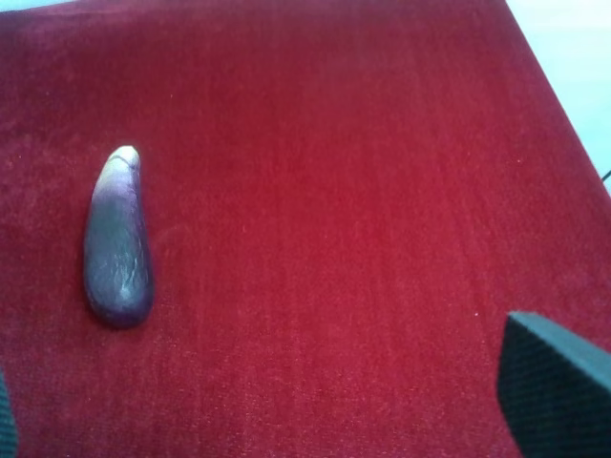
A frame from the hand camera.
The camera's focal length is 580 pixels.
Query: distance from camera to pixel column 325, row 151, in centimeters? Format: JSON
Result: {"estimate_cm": 48.4}
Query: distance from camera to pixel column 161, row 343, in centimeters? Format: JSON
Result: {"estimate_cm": 38.3}
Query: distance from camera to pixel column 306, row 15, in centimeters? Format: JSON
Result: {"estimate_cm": 59.2}
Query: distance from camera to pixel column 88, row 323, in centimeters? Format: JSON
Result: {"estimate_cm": 39.1}
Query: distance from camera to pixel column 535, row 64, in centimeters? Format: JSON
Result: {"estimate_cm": 55.5}
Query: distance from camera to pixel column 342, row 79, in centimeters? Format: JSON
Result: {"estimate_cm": 53.6}
